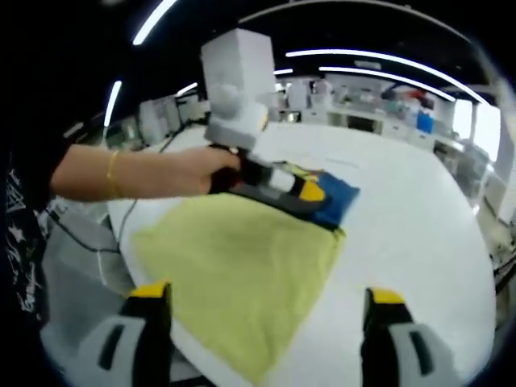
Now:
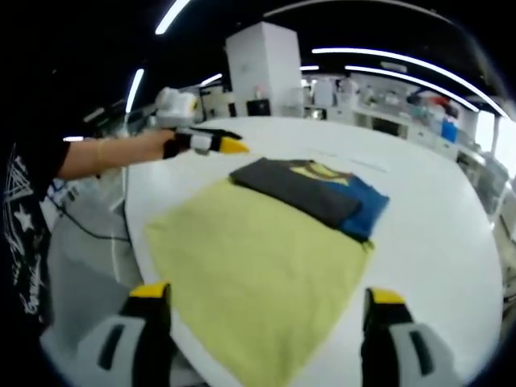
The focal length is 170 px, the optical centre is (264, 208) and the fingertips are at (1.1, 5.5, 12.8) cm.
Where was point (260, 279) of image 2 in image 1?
[243, 272]
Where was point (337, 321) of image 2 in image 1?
[315, 303]
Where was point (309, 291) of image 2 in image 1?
[287, 279]
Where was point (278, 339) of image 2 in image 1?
[262, 325]
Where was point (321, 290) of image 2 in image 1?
[297, 277]
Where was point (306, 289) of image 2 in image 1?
[284, 277]
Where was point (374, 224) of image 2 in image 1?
[344, 214]
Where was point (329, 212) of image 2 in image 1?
[301, 207]
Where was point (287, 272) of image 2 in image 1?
[267, 263]
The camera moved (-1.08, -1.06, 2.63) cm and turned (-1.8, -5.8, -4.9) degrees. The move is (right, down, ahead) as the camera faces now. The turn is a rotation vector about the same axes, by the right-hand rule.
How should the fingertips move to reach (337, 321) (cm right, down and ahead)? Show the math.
Match in image 1: (315, 303)
Lens distortion: too large to triangulate
Depth by eye ≈ 14.2 cm
Right of the camera ≈ 7.9 cm
Down from the camera ≈ 12.2 cm
Offset = (right, down, depth) − fingertips = (7.9, 12.2, 14.2) − (1.1, 5.5, 12.8) = (6.8, 6.7, 1.4) cm
Between the fingers? no
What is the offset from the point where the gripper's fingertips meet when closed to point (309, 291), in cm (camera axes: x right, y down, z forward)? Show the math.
Match in image 1: (287, 279)
Lens distortion: too large to triangulate
Depth by eye ≈ 17.8 cm
Right of the camera ≈ 5.3 cm
Down from the camera ≈ 9.7 cm
Offset = (right, down, depth) − fingertips = (5.3, 9.7, 17.8) − (1.1, 5.5, 12.8) = (4.2, 4.2, 5.0) cm
Between the fingers? no
